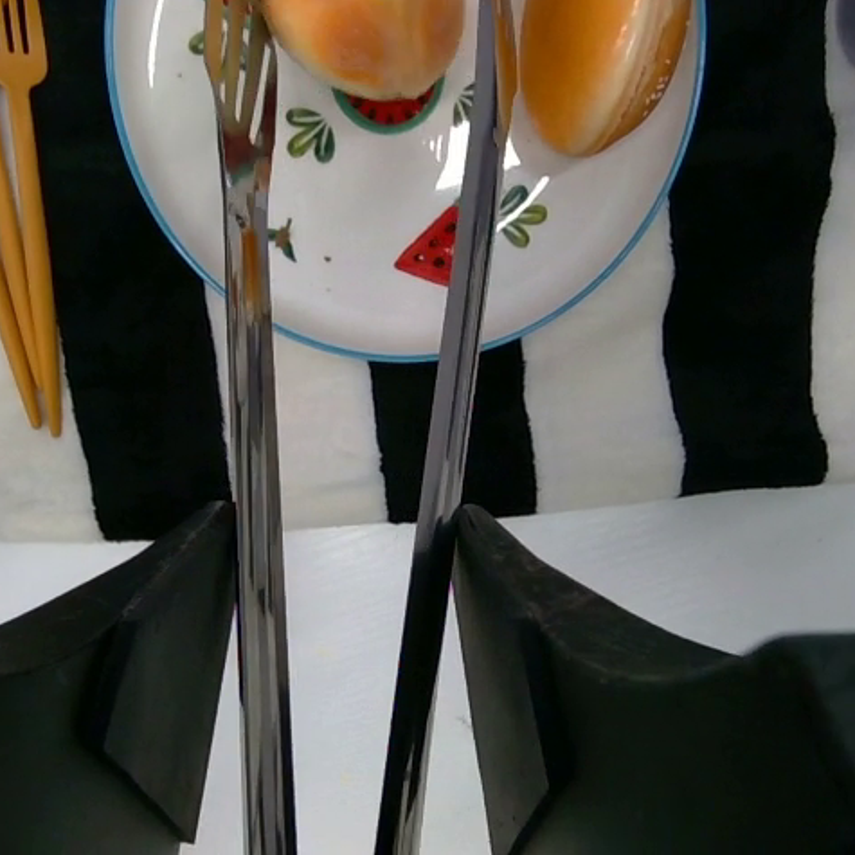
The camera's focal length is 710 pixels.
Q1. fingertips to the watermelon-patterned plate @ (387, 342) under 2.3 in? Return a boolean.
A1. False

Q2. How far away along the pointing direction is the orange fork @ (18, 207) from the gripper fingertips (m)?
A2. 0.149 m ahead.

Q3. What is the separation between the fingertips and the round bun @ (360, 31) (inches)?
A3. 5.9 in, roughly.

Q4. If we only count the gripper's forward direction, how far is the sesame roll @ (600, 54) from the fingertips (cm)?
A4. It's 13.3 cm.

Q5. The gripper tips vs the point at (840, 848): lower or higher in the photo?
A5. In the photo, the gripper tips appear higher than the point at (840, 848).

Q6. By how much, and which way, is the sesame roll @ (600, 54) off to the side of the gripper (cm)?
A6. 7.3 cm to the right to line up with the sesame roll @ (600, 54).

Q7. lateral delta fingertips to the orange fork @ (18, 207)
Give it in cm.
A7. 12.6 cm to the left, roughly.

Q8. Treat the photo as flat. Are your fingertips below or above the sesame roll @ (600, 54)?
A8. In the photo, the fingertips are below the sesame roll @ (600, 54).

